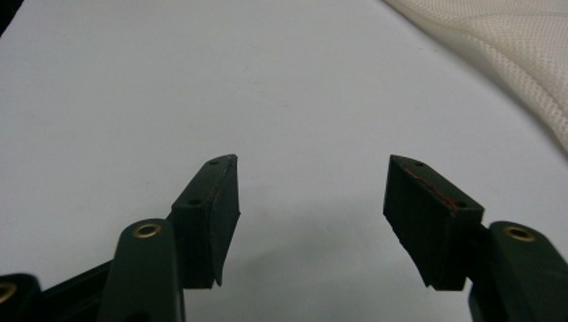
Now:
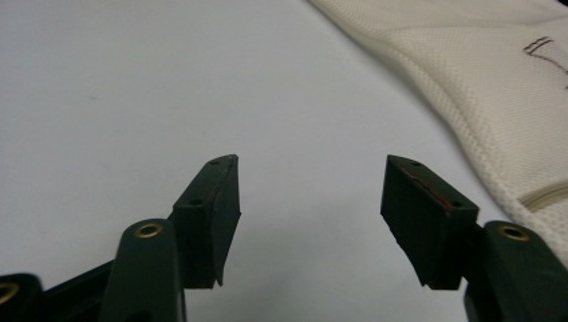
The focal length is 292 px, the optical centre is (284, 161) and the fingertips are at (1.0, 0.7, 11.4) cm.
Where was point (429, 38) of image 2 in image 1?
[515, 25]
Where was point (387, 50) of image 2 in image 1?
[465, 38]
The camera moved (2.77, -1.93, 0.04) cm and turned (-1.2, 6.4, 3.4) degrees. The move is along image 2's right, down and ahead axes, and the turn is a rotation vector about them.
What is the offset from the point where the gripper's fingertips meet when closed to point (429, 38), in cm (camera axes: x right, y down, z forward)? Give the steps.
In image 1: (515, 25)
Lens distortion: small
Without the rotation = (515, 25) rotated by (1.2, -6.4, -3.4) degrees = (460, 16)
Parallax in x = 460 − 429 = 31 px
Pixels from centre = 460 − 284 = 176 px
Depth = (focal length × move right − pixels from centre × move ahead) ÷ parallax = (292 × 2.77 − 176 × 0.04) ÷ 31 = (808.84 − 7.04) ÷ 31 = 801.8 ÷ 31 = 25.9 cm
Right of the camera ≈ 13.0 cm
Down from the camera ≈ -11.0 cm
From the fingertips = (right, down, depth) − fingertips = (13.0, -11.0, 25.9) − (1.0, 0.7, 11.4) = (12.0, -11.7, 14.5) cm
Between the fingers? no
